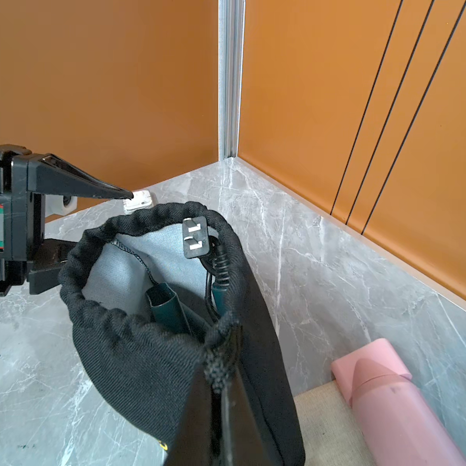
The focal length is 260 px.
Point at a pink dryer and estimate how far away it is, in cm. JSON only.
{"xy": [393, 407], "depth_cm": 22.9}
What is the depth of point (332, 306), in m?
0.38
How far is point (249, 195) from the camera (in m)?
0.58
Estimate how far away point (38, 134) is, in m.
0.49
